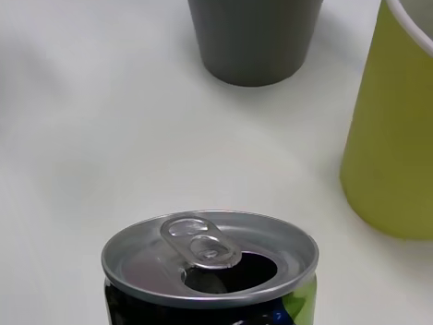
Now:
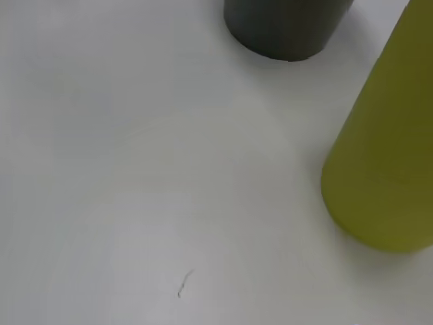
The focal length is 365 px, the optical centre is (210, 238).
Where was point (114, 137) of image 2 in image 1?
[138, 210]
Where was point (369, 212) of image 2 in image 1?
[399, 213]
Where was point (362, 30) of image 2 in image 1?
[336, 27]
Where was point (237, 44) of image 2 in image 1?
[222, 84]
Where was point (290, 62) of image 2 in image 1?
[276, 83]
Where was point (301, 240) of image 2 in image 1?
[339, 255]
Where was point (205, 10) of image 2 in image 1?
[183, 61]
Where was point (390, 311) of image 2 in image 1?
out of view
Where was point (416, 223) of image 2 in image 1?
out of view
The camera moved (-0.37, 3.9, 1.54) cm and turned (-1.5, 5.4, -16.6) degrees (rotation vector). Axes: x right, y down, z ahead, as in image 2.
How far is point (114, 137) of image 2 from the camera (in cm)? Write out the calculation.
Match in image 1: (138, 210)
Lens distortion: small
With the camera's turn undone = (138, 210) rotated by (1.5, -5.4, 16.6) degrees = (114, 175)
Disparity in y = 175 - 137 = 38 px
Pixels from centre = 175 - 238 = -63 px
Depth = (focal length * move down - pixels from centre * move ahead) / disparity = (365 * 3.9 - (-63) * 1.54) / 38 = (1423.5 - (-97.02)) / 38 = 1520.52 / 38 = 40.0 cm
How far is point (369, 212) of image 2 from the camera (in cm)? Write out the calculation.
Match in image 1: (399, 213)
Lens distortion: small
With the camera's turn undone = (399, 213) rotated by (1.5, -5.4, 16.6) degrees = (358, 253)
Disparity in y = 253 - 212 = 41 px
Pixels from centre = 253 - 238 = 15 px
Depth = (focal length * move down - pixels from centre * move ahead) / disparity = (365 * 3.9 - 15 * 1.54) / 41 = (1423.5 - 23.1) / 41 = 1400.4 / 41 = 34.2 cm
